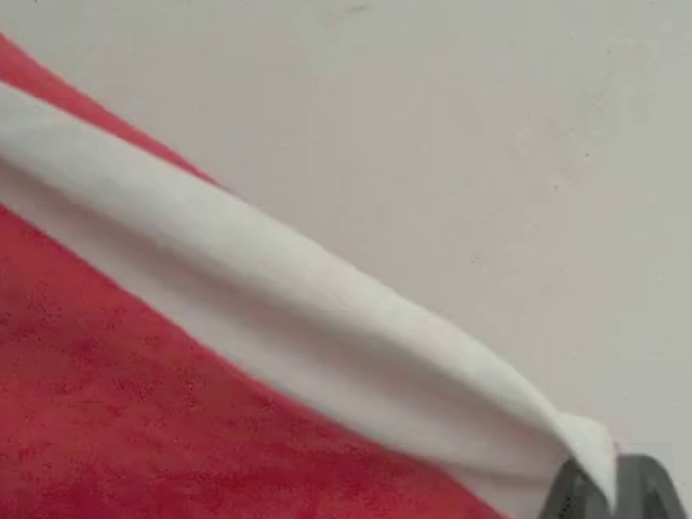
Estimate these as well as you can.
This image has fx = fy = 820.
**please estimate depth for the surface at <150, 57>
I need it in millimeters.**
354 millimeters

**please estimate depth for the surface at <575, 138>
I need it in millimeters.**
271 millimeters

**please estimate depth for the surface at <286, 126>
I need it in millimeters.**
325 millimeters

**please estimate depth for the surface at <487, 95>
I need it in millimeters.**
286 millimeters

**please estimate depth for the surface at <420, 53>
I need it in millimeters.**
298 millimeters

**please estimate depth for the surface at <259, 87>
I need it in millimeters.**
330 millimeters

